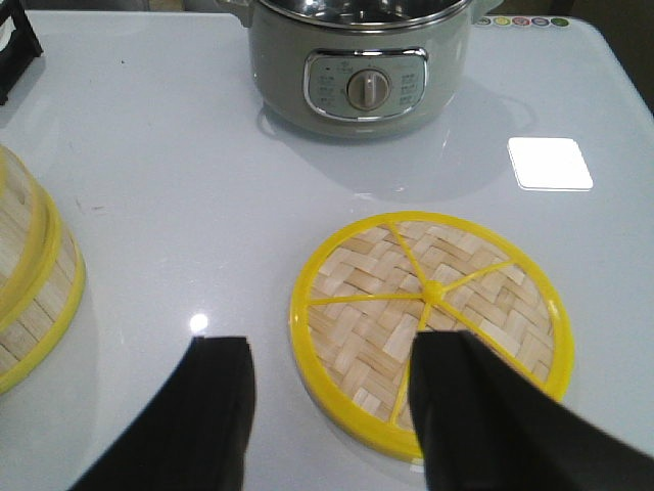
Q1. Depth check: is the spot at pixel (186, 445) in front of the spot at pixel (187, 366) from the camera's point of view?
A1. yes

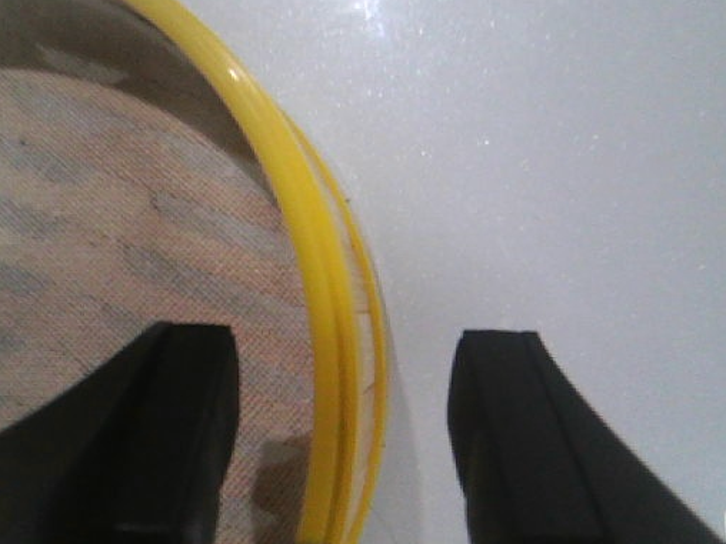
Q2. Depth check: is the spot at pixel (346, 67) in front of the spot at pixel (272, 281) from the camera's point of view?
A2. no

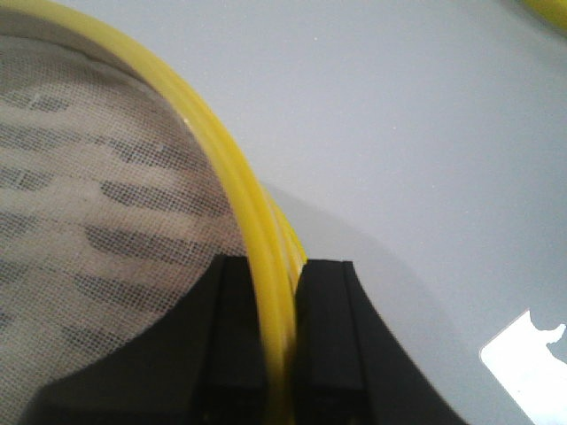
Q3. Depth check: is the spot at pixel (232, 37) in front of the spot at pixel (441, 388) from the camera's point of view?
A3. no

